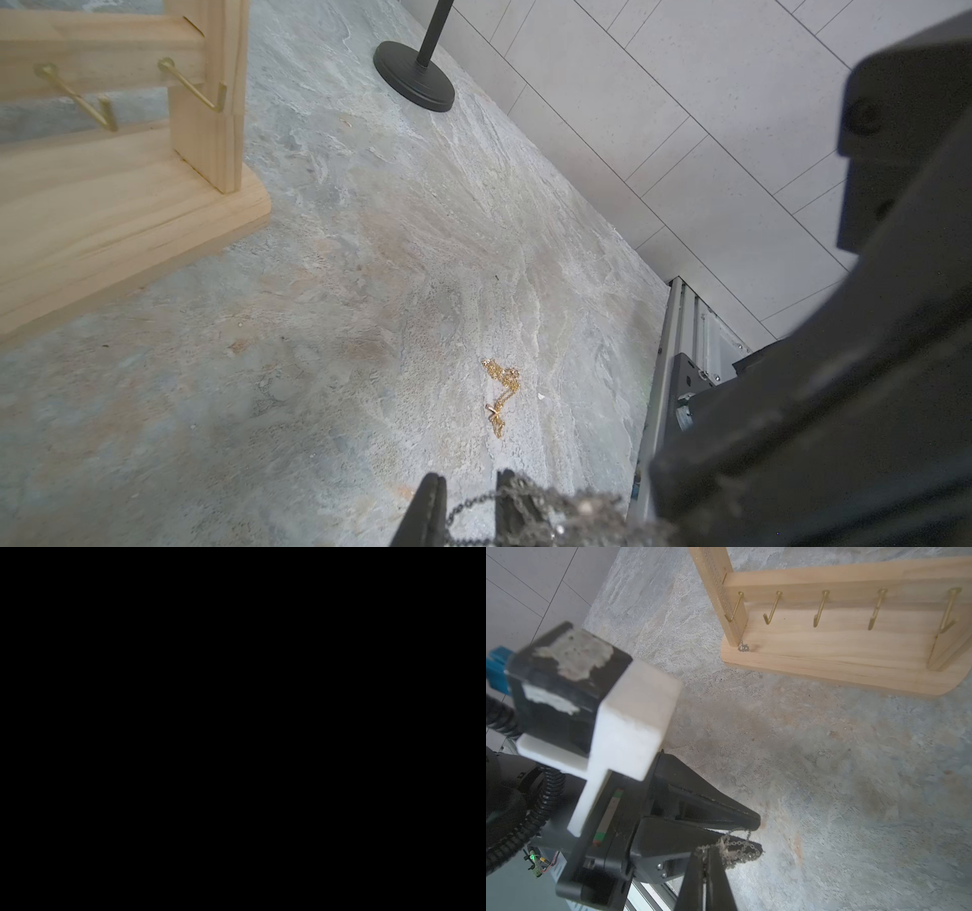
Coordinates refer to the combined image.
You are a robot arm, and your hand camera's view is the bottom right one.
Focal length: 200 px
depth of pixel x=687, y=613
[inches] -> I'd say 14.5 in.
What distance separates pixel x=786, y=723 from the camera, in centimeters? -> I'd say 26.9 cm.
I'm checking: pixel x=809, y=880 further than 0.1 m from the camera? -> yes
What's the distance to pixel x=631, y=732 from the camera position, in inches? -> 2.8 in or so.
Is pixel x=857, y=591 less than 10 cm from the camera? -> no
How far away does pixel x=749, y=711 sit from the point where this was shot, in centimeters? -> That's 28.8 cm.
